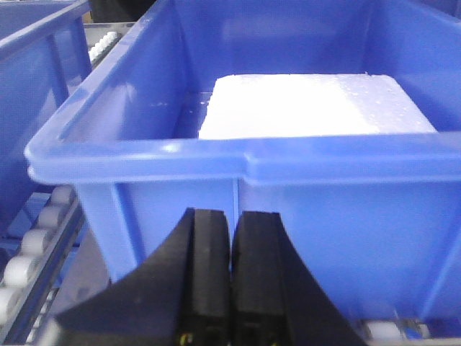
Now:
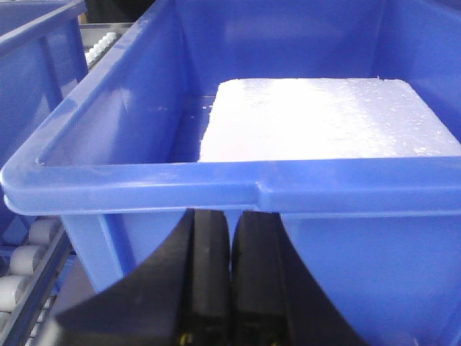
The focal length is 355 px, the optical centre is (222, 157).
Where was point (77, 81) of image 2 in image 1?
[81, 76]
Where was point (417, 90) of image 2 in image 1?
[402, 85]
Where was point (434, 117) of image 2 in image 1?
[416, 109]
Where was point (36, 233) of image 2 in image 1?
[45, 219]
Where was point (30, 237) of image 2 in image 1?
[39, 222]
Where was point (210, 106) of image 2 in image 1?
[208, 101]
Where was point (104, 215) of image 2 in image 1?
[114, 184]
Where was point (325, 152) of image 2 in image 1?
hidden
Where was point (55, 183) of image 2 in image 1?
[74, 156]
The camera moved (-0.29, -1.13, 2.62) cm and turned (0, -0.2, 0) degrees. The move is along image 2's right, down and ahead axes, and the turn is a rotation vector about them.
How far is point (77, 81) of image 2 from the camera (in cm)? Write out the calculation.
In image 1: (81, 76)
Lens distortion: small
With the camera's turn undone = (81, 76) rotated by (0, 0.2, 0) degrees = (82, 76)
Parallax in x = 82 − 77 = 5 px, too small to triangulate
Depth ≈ 52.9 cm
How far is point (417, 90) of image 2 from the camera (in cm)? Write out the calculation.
In image 1: (402, 85)
Lens distortion: small
With the camera's turn undone = (402, 85) rotated by (0, 0.2, 0) degrees = (404, 85)
Parallax in x = 404 − 417 = -13 px
Pixels from centre = 404 − 222 = 182 px
Depth = (focal length × move right − pixels from centre × move ahead) / parallax = (355 × (-0.29) − 182 × 2.62) / (-13) = (-102.95 − 476.84) / (-13) = -579.79 / (-13) = 44.6 cm
